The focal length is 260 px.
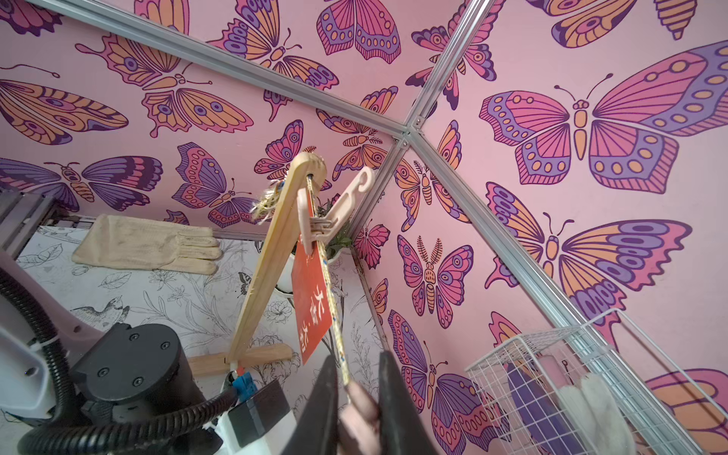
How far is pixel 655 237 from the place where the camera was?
0.31 m

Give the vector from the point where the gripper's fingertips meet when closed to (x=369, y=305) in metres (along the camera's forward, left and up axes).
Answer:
(0.636, -0.032, -0.170)

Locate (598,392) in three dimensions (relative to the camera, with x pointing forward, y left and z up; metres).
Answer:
(0.264, -0.249, -0.163)

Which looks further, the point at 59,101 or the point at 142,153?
the point at 142,153

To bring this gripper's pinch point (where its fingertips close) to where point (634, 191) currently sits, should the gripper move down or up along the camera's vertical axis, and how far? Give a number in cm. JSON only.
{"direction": "up", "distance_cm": 8.7}

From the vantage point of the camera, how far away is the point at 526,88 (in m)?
0.45

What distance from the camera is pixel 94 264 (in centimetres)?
49.4

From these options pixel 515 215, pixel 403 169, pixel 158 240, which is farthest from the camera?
pixel 403 169

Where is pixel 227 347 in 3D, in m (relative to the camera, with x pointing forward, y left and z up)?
(0.502, 0.256, -0.229)

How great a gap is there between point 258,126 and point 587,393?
67.0 centimetres

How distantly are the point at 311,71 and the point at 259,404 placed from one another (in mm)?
547

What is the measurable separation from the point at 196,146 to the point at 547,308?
0.71 meters

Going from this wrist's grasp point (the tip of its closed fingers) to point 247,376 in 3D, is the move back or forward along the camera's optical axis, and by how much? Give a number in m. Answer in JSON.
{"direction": "forward", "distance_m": 0.103}

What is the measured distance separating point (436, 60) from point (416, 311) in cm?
55.7

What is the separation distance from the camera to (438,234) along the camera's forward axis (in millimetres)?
588

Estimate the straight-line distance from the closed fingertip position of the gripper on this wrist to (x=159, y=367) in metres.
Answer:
0.19

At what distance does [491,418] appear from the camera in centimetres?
44.4

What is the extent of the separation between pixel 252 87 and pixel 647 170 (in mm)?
641

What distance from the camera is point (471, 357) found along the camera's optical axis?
0.49m

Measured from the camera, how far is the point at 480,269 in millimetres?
492

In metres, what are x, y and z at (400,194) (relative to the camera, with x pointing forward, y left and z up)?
(0.715, -0.119, 0.074)

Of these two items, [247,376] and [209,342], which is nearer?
[247,376]

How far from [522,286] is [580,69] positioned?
0.32 metres

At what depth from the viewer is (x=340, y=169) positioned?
72.2 centimetres

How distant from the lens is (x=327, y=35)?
19.77 inches

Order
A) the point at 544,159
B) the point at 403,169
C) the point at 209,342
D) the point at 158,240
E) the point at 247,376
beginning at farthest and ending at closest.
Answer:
the point at 403,169 → the point at 158,240 → the point at 209,342 → the point at 544,159 → the point at 247,376

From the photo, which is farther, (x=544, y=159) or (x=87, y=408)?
(x=544, y=159)
